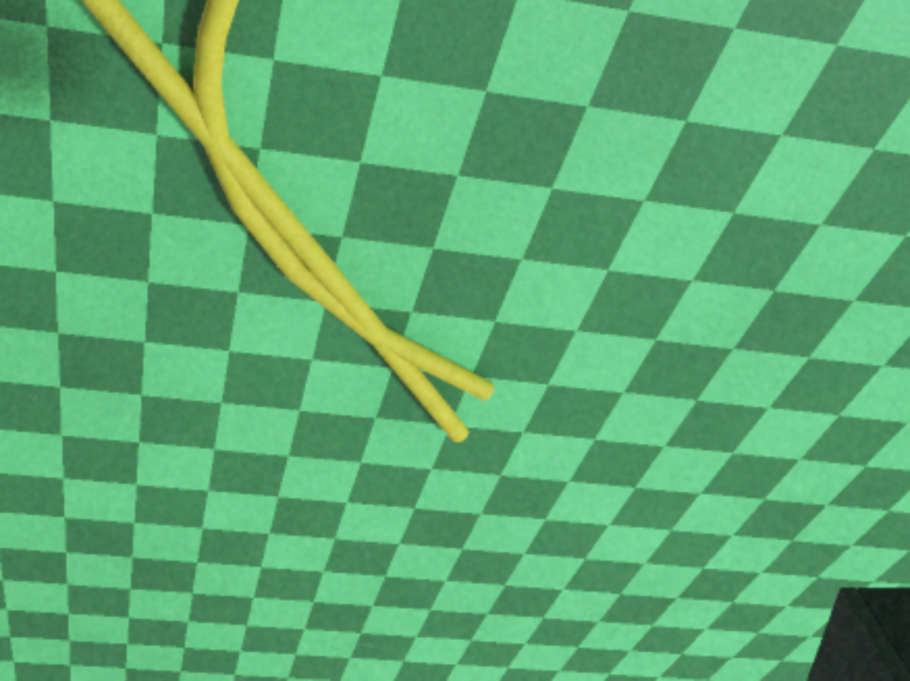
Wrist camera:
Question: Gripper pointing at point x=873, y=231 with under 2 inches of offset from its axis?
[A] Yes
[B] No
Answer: B

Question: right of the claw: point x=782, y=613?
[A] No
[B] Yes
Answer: B

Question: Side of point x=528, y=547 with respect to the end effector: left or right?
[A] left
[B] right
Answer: B

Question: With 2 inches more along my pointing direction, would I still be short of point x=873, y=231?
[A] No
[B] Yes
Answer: B

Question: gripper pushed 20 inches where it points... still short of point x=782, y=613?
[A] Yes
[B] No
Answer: B

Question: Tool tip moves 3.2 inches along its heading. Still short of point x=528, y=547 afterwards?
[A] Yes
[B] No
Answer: A

